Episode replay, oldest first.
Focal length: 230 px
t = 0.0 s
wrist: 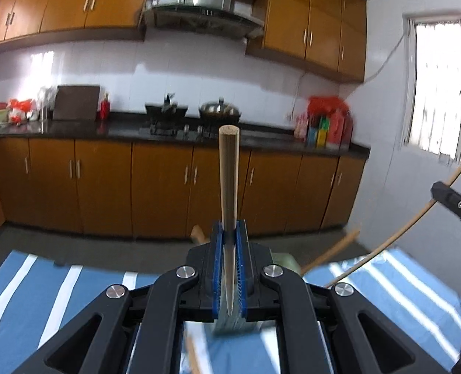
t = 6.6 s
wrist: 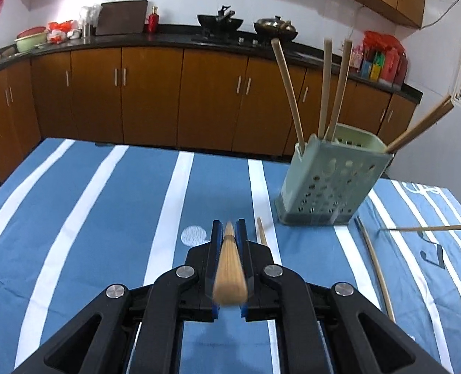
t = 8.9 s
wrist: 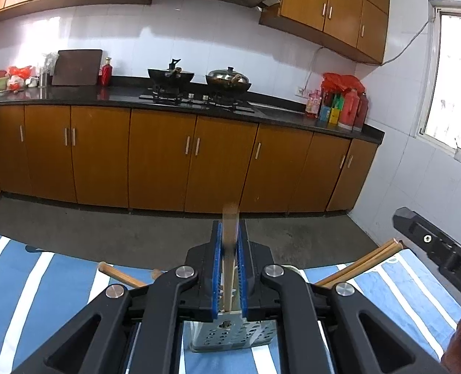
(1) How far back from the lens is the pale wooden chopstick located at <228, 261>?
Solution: 0.4 ft
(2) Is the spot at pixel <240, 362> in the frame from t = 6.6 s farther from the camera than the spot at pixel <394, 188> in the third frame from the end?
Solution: Nope
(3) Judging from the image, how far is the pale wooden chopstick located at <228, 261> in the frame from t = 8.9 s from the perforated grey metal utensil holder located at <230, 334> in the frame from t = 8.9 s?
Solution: 0.7 ft
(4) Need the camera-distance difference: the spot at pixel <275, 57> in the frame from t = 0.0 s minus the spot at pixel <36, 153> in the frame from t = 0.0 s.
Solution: 2.1 ft
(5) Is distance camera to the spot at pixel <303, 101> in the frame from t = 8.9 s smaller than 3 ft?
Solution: Nope
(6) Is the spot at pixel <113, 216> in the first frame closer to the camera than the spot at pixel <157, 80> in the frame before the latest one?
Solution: Nope
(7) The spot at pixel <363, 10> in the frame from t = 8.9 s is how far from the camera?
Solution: 4.0 ft
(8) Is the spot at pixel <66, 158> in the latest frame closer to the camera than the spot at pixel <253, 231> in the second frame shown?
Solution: Nope
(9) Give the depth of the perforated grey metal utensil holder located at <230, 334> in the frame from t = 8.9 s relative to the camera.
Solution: 0.8 ft
